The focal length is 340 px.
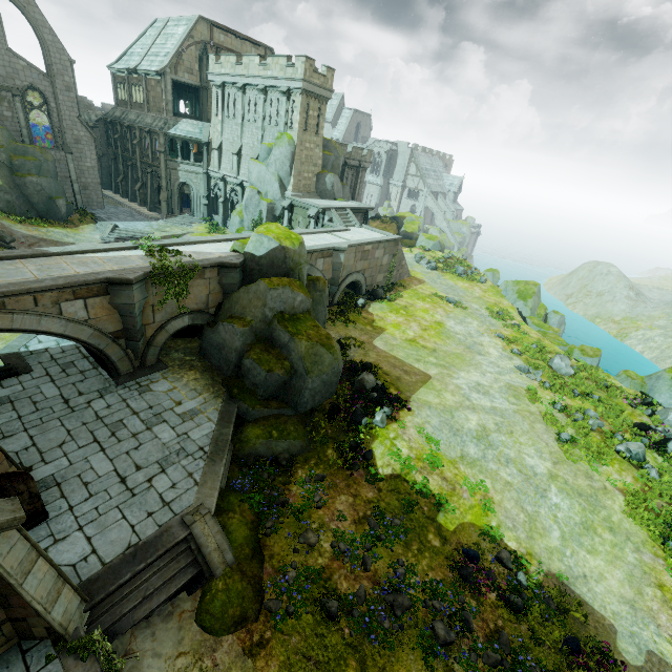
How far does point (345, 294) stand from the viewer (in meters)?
28.9

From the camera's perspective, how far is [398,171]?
6994cm

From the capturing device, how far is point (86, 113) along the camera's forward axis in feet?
174

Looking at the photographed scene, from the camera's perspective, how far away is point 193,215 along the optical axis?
136 feet

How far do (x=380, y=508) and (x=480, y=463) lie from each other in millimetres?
5504

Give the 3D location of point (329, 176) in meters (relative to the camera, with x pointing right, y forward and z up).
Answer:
(-0.70, 34.56, 16.36)

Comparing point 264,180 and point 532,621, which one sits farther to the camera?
point 264,180

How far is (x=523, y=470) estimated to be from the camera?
15422 mm

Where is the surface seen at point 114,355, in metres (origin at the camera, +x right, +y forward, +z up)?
(-9.76, 14.84, -0.86)

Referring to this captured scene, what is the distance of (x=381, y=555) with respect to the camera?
1167 cm

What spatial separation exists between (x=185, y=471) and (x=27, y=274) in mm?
9599

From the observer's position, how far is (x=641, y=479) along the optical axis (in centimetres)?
1562

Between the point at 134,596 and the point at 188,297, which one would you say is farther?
the point at 188,297

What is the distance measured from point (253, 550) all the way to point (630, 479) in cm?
1710

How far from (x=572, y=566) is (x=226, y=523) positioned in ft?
42.7

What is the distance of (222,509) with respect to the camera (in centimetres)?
1185

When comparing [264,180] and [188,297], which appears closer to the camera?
[188,297]

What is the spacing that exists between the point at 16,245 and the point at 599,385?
4503cm

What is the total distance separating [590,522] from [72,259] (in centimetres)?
2454

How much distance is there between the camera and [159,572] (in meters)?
9.70

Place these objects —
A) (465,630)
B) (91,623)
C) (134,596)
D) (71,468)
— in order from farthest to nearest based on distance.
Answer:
(71,468)
(465,630)
(134,596)
(91,623)

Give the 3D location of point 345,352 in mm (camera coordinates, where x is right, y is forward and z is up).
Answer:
(613, 20656, -1001)

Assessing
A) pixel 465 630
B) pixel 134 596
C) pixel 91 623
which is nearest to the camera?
pixel 91 623
